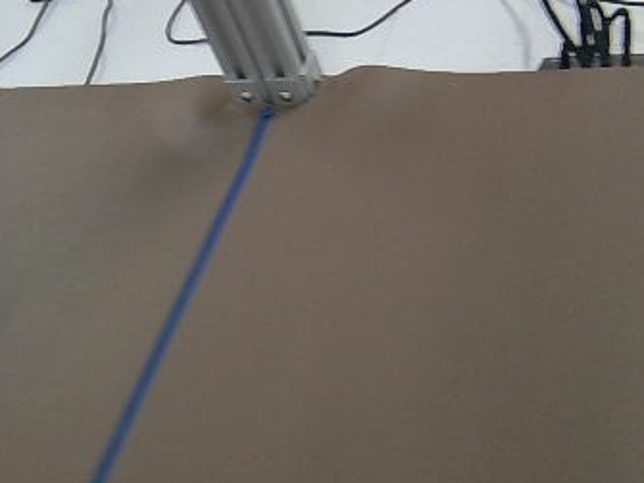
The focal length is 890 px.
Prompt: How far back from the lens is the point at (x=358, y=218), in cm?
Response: 57.2 cm

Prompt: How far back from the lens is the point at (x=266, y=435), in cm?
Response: 49.6 cm

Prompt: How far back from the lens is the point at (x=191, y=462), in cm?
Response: 49.9 cm

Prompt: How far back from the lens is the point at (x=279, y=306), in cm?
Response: 54.8 cm

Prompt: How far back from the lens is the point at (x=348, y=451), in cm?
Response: 47.5 cm

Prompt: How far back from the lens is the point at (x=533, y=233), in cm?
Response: 52.4 cm

